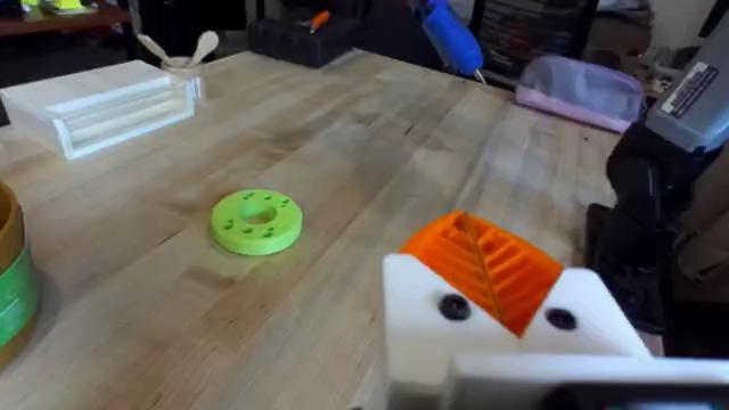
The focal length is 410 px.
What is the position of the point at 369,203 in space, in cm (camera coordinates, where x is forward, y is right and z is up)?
(50.5, 1.0, 0.7)

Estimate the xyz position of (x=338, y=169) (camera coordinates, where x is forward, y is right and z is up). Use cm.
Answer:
(56.0, -3.0, 5.4)

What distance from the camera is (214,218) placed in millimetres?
418

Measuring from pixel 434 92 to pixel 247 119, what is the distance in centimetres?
39.7

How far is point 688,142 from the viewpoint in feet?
1.200

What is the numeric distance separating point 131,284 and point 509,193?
1.517ft

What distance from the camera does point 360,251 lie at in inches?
17.11

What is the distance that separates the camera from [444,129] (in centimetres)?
70.8

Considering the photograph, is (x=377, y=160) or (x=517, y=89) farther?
(x=517, y=89)

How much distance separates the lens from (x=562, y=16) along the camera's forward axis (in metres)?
1.699

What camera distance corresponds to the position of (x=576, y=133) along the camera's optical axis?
0.773 meters

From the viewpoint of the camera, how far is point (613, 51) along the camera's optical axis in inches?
66.83

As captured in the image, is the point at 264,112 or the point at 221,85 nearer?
the point at 264,112

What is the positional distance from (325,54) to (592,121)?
0.553 meters

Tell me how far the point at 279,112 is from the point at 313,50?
241 mm

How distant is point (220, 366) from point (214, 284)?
3.31 inches

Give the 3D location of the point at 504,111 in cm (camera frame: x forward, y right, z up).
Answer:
(81.5, 28.0, 19.3)

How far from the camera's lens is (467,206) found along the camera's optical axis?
1.727 ft

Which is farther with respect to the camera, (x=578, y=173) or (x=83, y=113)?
(x=578, y=173)

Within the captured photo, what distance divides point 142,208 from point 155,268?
95mm

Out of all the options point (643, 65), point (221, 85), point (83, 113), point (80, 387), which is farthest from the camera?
point (643, 65)

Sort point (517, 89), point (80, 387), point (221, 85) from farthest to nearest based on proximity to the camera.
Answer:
point (517, 89) > point (221, 85) > point (80, 387)

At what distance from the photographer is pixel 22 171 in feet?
1.537
